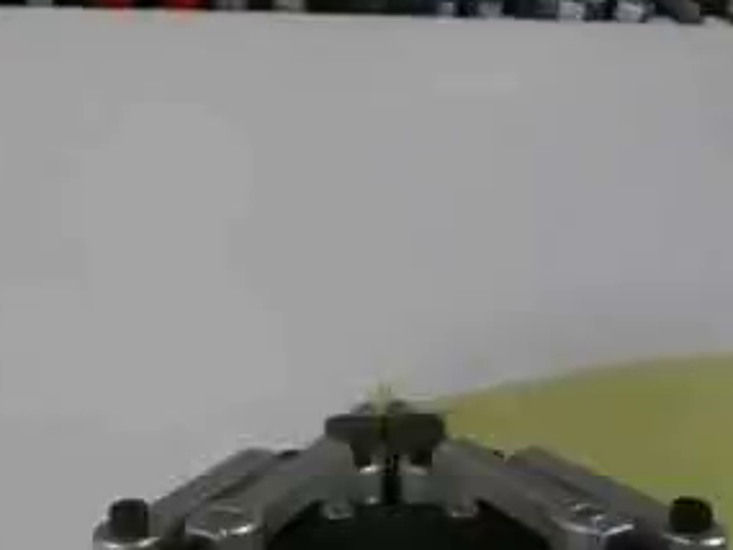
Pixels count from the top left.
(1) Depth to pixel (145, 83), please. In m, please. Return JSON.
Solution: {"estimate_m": 0.369}
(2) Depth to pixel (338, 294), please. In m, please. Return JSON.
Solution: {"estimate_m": 0.273}
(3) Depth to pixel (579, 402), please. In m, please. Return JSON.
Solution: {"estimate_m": 0.248}
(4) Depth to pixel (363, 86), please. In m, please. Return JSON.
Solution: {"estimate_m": 0.389}
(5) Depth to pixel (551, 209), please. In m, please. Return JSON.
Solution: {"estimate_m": 0.327}
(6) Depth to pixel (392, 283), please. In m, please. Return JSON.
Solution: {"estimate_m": 0.281}
